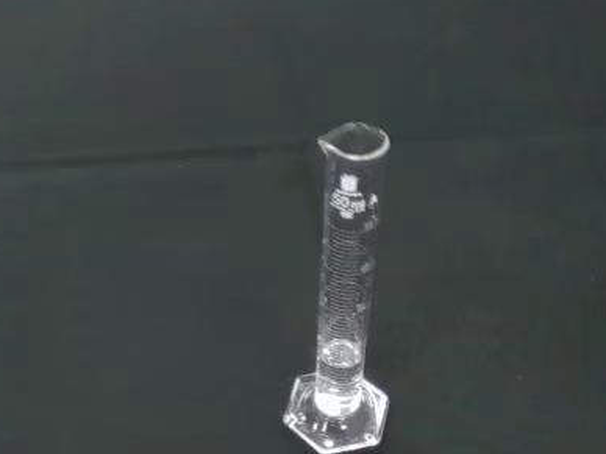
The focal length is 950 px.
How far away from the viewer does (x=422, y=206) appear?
70.0cm

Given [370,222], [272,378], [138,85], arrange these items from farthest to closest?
[138,85], [272,378], [370,222]

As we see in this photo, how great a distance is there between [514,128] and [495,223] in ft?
0.395

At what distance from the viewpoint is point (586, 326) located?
0.616m

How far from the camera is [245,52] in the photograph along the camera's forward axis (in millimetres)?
857

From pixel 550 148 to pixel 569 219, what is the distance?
0.082 meters

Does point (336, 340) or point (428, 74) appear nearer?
point (336, 340)

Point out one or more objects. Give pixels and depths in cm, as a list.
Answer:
- black cloth (41,259): 64.9 cm

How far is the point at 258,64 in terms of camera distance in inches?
33.12

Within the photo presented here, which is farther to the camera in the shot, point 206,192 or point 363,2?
point 363,2

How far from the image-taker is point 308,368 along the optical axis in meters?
0.581

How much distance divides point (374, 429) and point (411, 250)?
159 mm

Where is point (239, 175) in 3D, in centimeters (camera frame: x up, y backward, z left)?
(3.9, -72.4, 4.8)

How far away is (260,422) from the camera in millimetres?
551

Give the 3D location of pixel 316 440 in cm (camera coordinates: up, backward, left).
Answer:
(-12.1, -53.7, -0.7)

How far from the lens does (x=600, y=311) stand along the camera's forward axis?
62.5 centimetres

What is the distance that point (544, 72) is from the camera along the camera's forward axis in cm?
83.7

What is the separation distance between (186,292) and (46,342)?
9.7 centimetres
